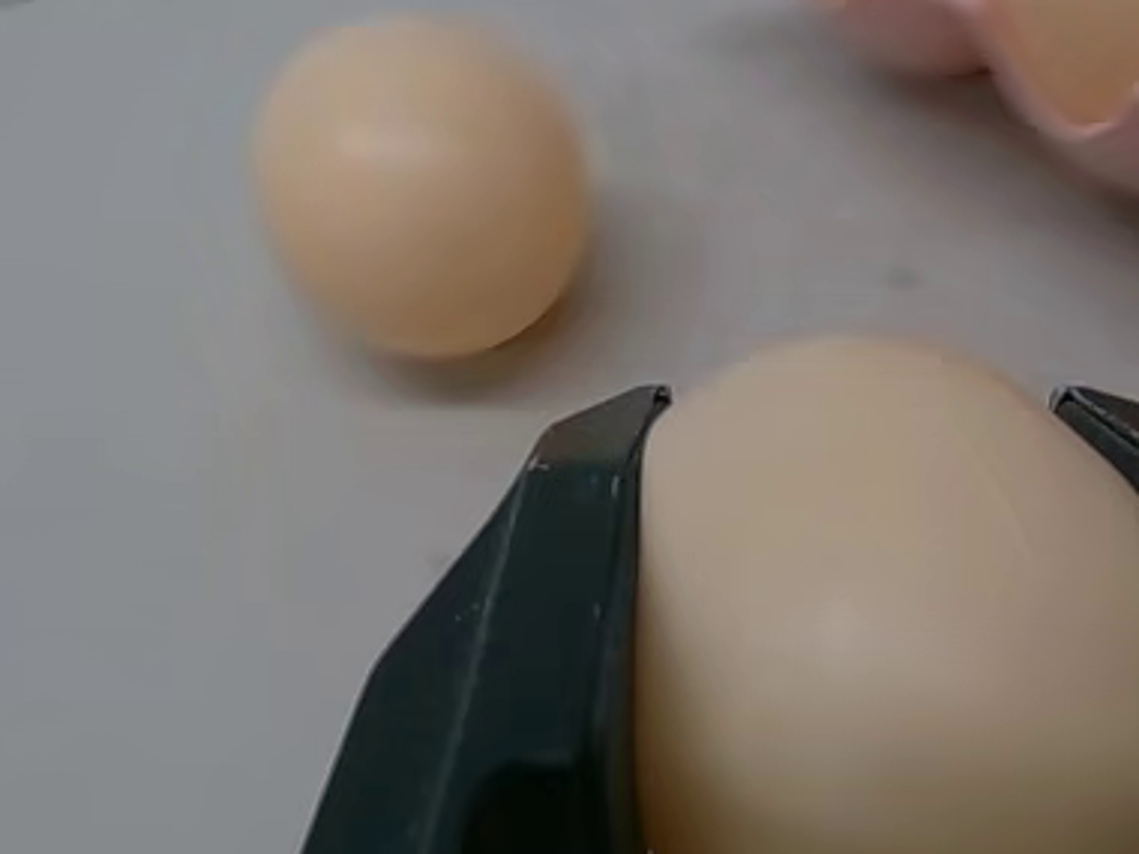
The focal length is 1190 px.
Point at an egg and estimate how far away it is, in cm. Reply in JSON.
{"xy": [421, 154], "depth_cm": 12.4}
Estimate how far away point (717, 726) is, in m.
0.07
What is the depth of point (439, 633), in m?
0.07
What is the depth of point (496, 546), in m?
0.07
